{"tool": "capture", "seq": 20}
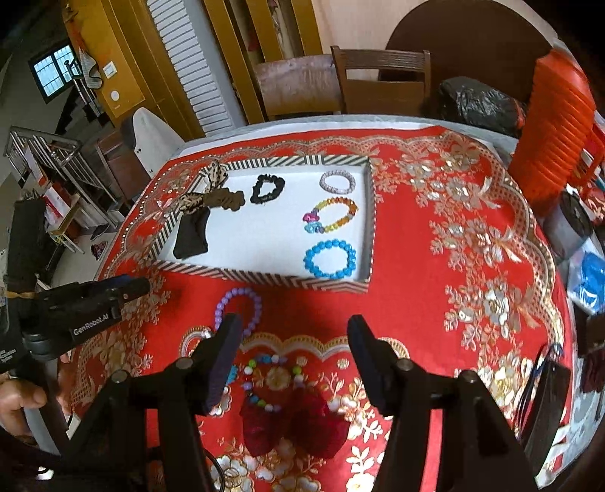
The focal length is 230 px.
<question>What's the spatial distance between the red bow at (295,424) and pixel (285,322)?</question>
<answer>11.7 centimetres</answer>
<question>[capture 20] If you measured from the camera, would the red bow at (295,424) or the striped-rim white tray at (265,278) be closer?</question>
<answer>the red bow</answer>
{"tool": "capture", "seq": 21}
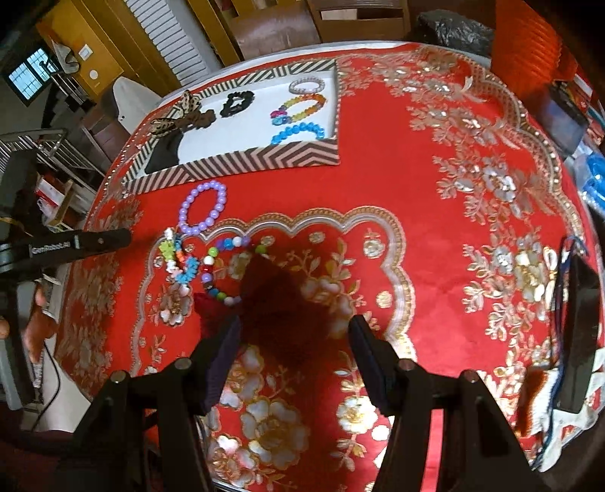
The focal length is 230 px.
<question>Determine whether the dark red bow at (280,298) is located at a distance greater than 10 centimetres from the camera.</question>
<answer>yes</answer>
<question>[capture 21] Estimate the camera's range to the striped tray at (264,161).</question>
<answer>22.5 centimetres</answer>
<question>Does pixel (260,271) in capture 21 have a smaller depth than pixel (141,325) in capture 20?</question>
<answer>yes</answer>
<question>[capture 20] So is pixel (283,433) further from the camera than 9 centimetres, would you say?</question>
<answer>yes</answer>
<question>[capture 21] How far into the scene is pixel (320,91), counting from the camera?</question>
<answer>28.3 centimetres</answer>
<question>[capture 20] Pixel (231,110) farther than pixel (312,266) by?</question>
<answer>72.6 centimetres</answer>
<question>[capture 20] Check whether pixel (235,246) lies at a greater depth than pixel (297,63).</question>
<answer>no</answer>
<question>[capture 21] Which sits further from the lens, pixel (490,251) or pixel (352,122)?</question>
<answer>pixel (352,122)</answer>
